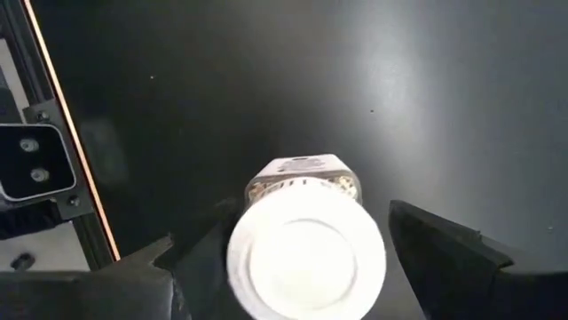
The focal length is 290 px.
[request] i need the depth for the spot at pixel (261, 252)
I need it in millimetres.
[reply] 74
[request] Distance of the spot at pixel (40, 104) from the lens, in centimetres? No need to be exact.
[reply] 19
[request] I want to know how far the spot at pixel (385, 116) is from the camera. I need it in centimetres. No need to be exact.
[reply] 17
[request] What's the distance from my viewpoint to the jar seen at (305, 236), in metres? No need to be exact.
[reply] 0.07
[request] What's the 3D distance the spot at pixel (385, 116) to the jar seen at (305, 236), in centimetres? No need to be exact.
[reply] 12
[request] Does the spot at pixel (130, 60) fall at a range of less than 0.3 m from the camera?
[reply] Yep.
